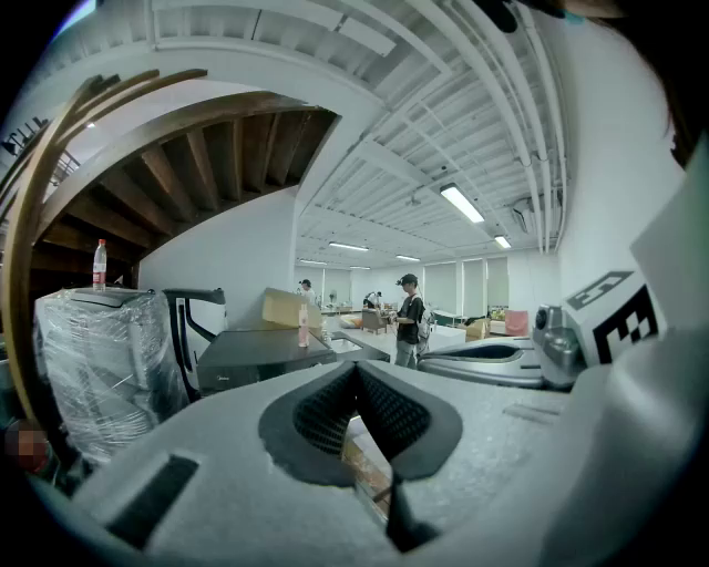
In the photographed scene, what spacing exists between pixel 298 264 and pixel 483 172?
5250mm

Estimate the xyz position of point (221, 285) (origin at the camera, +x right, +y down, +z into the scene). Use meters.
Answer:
(-1.464, 0.069, 1.536)

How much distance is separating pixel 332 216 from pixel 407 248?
290.3 centimetres

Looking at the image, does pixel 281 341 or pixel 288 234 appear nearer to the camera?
pixel 281 341

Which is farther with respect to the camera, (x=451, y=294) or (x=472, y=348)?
(x=451, y=294)

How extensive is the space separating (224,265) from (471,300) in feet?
20.77

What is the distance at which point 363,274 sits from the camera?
5.81 metres

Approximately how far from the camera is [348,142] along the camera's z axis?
1194 millimetres

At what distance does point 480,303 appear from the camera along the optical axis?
4.69 m

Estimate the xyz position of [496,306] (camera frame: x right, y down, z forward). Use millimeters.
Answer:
(4490, 872, 4343)

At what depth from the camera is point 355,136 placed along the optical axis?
3.721ft

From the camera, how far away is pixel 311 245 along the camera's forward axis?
4734 millimetres

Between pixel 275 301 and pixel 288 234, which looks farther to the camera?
pixel 288 234

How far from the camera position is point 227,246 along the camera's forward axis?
62.01 inches

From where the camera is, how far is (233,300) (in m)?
1.61

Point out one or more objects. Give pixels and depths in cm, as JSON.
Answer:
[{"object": "washer", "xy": [261, 357], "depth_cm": 62.2}]

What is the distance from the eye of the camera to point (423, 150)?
4.746 feet

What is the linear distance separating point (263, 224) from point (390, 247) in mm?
3974
